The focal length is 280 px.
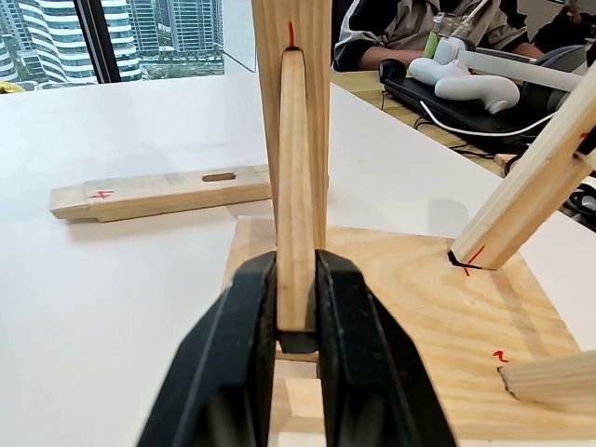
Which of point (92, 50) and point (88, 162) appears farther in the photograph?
point (92, 50)

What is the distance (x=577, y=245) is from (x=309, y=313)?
14.38 inches

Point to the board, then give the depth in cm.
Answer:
[448, 335], 17.4 cm

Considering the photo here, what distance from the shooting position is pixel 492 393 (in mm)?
152

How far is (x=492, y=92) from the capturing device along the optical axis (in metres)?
0.48

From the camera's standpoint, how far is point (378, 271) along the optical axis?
0.21m

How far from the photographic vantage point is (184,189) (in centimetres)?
24.5

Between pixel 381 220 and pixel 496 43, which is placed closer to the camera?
pixel 381 220

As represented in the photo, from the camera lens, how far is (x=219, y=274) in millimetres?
213

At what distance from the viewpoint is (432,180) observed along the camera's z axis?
1.154 feet

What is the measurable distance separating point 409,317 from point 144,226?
0.710 feet

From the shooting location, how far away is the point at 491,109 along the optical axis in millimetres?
487

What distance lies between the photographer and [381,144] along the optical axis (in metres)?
0.40

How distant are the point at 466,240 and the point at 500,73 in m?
0.47

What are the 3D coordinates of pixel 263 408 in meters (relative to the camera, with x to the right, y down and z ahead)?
(-0.008, 0.038, 0.064)

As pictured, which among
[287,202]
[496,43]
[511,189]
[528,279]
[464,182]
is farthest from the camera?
[496,43]

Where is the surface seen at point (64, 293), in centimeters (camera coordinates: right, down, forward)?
(-15.4, 3.5, 18.6)

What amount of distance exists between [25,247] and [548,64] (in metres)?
0.74
